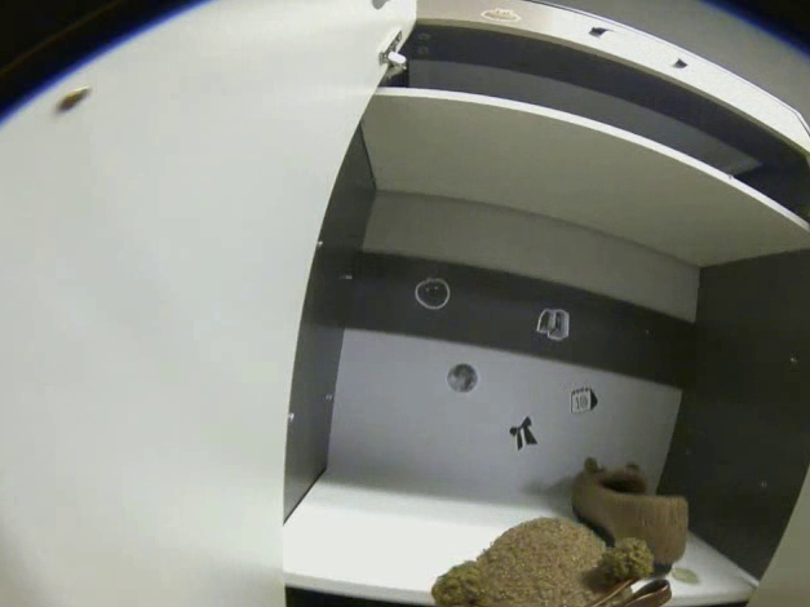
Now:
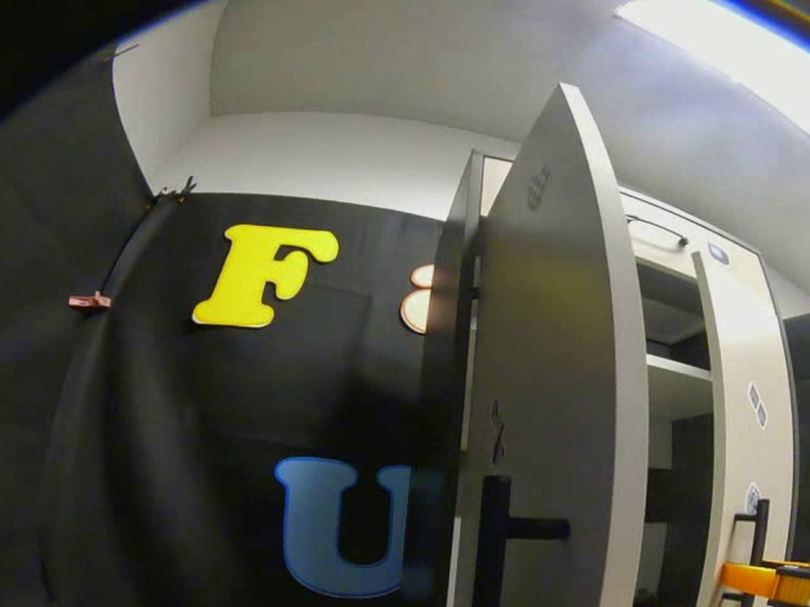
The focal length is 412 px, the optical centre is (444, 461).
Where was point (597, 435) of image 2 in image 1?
moved
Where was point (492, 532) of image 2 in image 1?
moved
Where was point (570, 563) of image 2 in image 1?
moved
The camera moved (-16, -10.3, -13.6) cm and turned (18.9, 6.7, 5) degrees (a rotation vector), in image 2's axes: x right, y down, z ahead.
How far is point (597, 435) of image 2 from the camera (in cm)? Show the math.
In image 1: it moved, so can't triangulate
Depth ≈ 14.9 cm
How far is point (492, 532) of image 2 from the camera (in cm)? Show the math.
In image 1: it moved, so can't triangulate
Depth ≈ 16.2 cm
